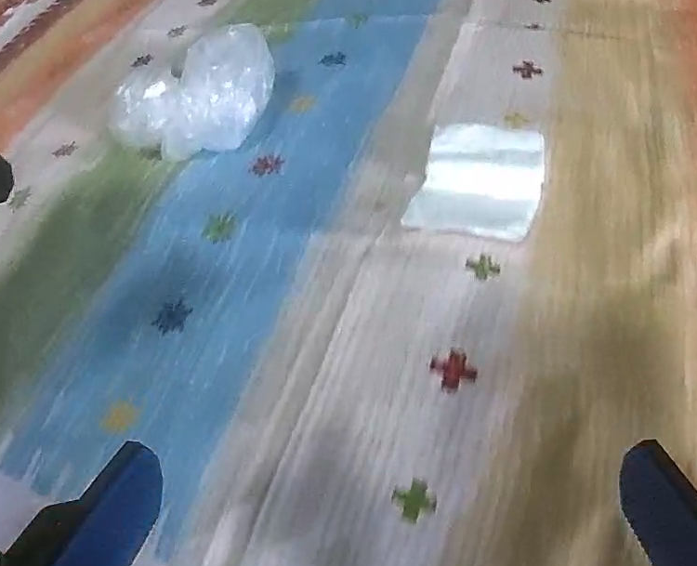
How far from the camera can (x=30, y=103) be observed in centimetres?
48.2

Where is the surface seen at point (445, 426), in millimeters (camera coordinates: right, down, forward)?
(38, 56, 219)

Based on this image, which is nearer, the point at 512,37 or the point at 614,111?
the point at 614,111

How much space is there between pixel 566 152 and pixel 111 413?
27.8 centimetres

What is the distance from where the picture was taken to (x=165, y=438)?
0.239 metres

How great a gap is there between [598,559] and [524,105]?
26.6cm

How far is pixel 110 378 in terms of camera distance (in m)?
0.266

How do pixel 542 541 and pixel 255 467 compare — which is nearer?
pixel 542 541

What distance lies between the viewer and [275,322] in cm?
26.6

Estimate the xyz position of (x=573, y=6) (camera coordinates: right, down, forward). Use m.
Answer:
(0.180, -0.228, 0.402)

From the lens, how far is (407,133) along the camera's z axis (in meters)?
0.337

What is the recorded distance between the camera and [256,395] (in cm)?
24.3

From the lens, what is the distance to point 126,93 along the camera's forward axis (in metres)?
0.325

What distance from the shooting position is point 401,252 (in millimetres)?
279

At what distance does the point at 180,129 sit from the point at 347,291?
0.159 m

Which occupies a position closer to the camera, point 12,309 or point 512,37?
point 12,309

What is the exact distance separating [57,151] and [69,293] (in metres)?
0.166

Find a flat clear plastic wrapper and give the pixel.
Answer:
(480, 186)
